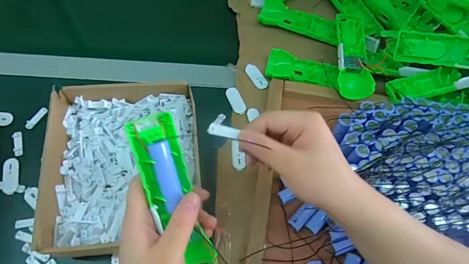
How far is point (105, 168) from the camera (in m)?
0.40
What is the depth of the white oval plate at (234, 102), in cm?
50.8
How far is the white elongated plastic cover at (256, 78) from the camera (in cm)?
52.9
